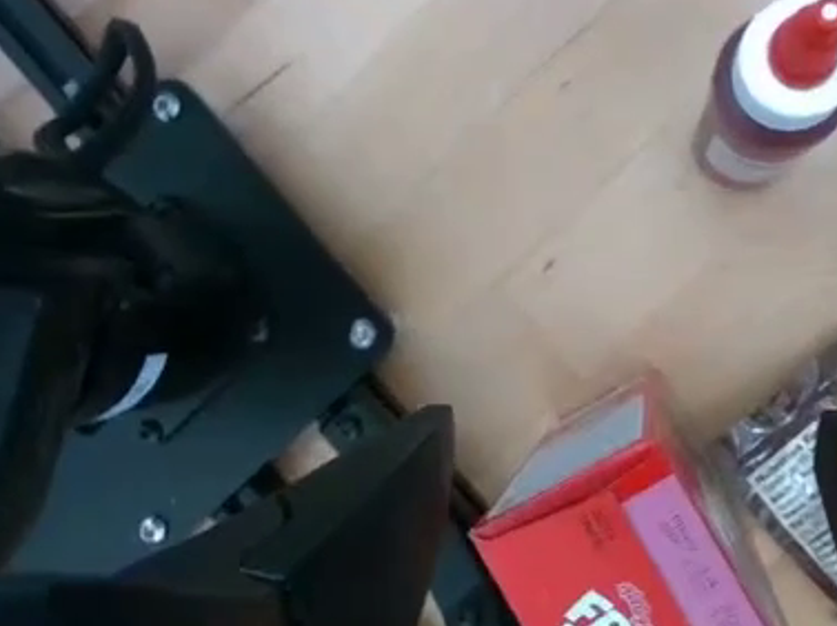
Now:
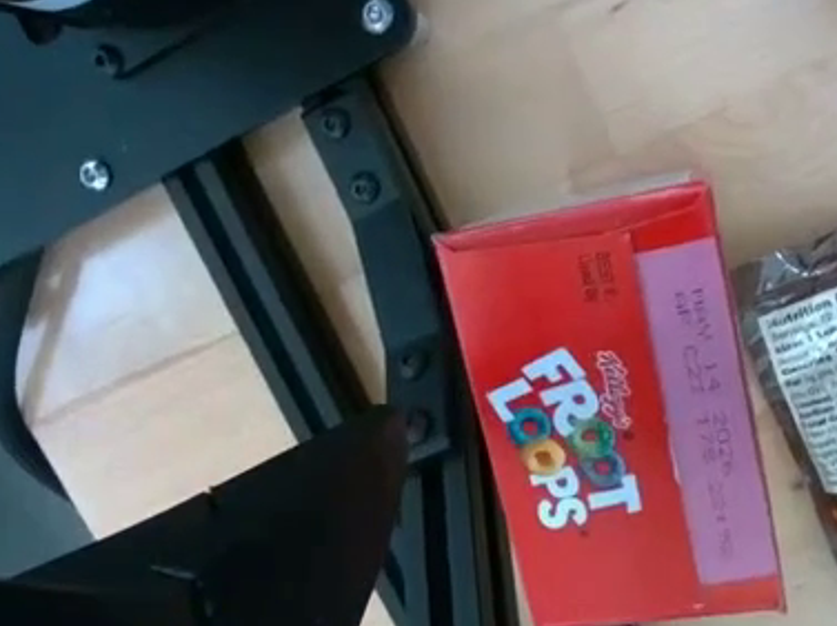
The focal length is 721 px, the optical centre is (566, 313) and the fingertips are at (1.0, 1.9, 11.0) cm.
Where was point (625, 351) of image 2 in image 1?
[637, 578]
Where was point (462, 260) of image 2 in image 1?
[495, 545]
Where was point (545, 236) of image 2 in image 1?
[550, 509]
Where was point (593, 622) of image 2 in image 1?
out of view
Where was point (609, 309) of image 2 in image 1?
[615, 550]
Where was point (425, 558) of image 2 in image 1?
out of view
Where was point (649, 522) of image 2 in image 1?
out of view
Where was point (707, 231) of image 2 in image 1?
[668, 471]
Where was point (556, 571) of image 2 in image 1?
out of view
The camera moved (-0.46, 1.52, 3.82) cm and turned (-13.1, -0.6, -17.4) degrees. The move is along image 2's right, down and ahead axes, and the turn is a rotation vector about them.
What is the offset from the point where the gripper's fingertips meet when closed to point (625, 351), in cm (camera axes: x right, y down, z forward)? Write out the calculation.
Match in image 1: (637, 578)
Lens distortion: small
Without the rotation = (637, 578) rotated by (13.1, 0.6, 17.4) degrees = (586, 414)
Shift in y = 414 - 351 = 63 px
Pixels from centre = 414 - 313 = 101 px
Depth = (focal length × move down - pixels from centre × move ahead) / shift = (721 × 1.52 - 101 × 3.82) / 63 = (1095.92 - 385.82) / 63 = 710.1 / 63 = 11.3 cm
Right of the camera = (x - centre x) × depth / focal length = (625 - 566) × 11.3 / 721 = 0.9 cm
Down from the camera = (y - centre y) × depth / focal length = (351 - 313) × 11.3 / 721 = 0.6 cm
From the fingertips = (right, down, depth) - fingertips = (0.9, 0.6, 11.3) - (1.0, 1.9, 11.0) = (-0.1, -1.3, 0.3) cm
Between the fingers? maybe
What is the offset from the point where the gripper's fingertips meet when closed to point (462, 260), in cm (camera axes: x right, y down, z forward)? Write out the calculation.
Match in image 1: (495, 545)
Lens distortion: small
Without the rotation = (495, 545) rotated by (13.1, 0.6, 17.4) degrees = (466, 346)
Shift in y = 346 - 260 = 86 px
Pixels from centre = 346 - 313 = 33 px
Depth = (focal length × move down - pixels from centre × move ahead) / shift = (721 × 1.52 - 33 × 3.82) / 86 = (1095.92 - 126.06) / 86 = 969.86 / 86 = 11.3 cm
Right of the camera = (x - centre x) × depth / focal length = (462 - 566) × 11.3 / 721 = -1.6 cm
Down from the camera = (y - centre y) × depth / focal length = (260 - 313) × 11.3 / 721 = -0.8 cm
From the fingertips = (right, down, depth) - fingertips = (-1.6, -0.8, 11.3) - (1.0, 1.9, 11.0) = (-2.6, -2.7, 0.3) cm
Between the fingers? no
